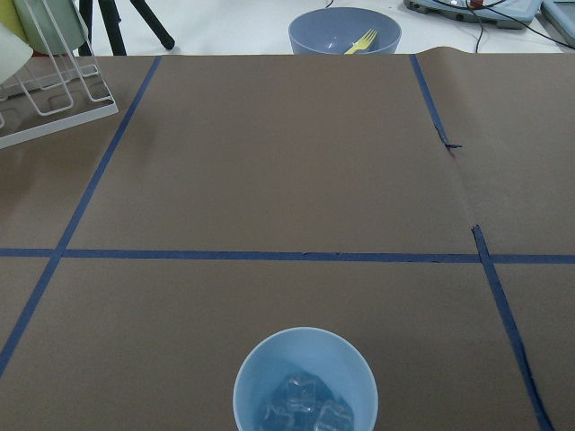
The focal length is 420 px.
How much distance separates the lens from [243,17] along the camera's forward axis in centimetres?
100.2

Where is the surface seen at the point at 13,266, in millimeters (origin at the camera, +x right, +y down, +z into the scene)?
(-258, 45, 391)

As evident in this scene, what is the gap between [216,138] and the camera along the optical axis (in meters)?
0.515

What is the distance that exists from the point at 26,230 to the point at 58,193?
5.4 cm

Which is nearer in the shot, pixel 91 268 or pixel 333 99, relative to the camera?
pixel 91 268

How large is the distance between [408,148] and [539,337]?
24.8 cm

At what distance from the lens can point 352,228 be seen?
41.2cm

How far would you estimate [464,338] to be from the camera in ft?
1.089

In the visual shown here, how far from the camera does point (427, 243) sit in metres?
0.397

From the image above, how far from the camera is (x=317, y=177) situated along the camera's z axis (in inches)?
18.28

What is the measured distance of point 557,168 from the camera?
0.466 metres

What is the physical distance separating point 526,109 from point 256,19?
2.240 feet

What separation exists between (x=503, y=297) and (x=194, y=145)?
369 mm

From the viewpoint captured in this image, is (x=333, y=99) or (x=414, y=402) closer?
(x=414, y=402)

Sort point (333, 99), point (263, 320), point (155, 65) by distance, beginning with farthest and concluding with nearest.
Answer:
1. point (155, 65)
2. point (333, 99)
3. point (263, 320)

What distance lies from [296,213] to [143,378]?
8.11 inches

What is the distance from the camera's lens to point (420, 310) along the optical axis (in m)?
0.350

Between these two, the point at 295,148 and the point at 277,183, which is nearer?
the point at 277,183

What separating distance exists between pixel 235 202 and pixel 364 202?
135 millimetres

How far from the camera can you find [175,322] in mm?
348

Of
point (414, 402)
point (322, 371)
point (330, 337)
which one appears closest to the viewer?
point (330, 337)

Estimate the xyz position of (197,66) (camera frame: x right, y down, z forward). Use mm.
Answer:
(-138, -231, 638)

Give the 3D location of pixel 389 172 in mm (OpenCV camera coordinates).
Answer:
(113, -50, 466)
